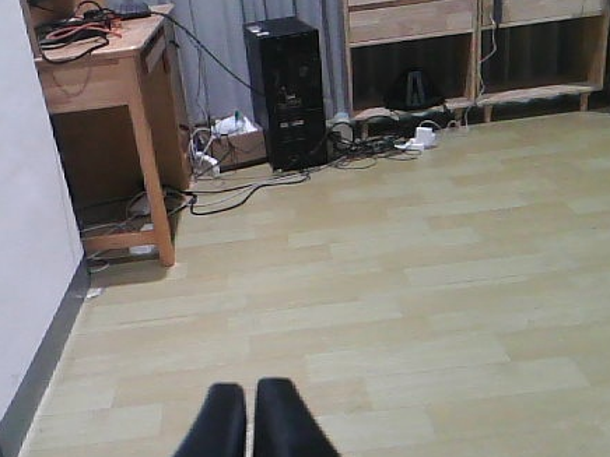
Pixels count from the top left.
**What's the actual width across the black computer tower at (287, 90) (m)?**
I'd estimate 0.262 m.

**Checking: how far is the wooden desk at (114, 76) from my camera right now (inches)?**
Roughly 82.6 in from the viewpoint.

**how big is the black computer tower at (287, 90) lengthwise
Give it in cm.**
About 67.7 cm.

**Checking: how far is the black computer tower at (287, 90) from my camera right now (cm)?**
Looks like 294.1 cm.

